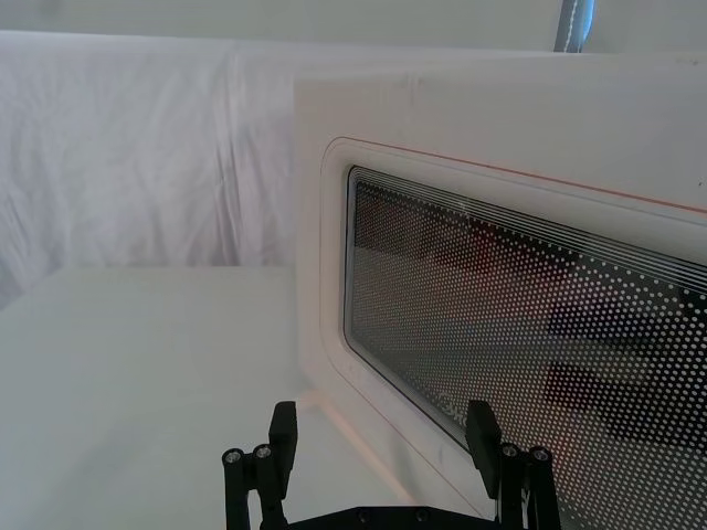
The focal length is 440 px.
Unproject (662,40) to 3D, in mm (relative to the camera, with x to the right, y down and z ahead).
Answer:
(621, -459, 882)

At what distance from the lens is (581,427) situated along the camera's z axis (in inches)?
6.92

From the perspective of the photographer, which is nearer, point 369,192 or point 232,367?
point 369,192

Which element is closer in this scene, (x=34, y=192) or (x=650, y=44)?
(x=34, y=192)

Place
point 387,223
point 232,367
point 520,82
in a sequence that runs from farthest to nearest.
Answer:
1. point 232,367
2. point 387,223
3. point 520,82

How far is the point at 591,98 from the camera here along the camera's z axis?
0.141m

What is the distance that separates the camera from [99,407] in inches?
14.04

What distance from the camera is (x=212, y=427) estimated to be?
0.339 metres

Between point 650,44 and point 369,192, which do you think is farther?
point 650,44

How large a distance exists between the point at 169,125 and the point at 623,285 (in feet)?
2.080

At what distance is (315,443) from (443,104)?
251mm

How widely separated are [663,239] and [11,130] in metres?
0.778

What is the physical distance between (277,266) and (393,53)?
1.146 feet

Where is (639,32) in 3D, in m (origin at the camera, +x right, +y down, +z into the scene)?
(0.568, -0.471, 0.873)

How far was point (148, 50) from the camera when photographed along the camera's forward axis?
594mm

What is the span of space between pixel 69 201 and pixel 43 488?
0.498 metres

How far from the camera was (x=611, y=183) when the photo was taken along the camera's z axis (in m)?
0.142

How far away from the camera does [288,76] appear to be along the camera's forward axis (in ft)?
2.032

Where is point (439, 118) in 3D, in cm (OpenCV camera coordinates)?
(3.7, -6.6, 19.7)

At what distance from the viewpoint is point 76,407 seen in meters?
0.356

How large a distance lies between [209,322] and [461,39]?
710mm

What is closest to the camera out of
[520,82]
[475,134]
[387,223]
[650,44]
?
[520,82]

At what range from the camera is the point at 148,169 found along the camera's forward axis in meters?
0.647
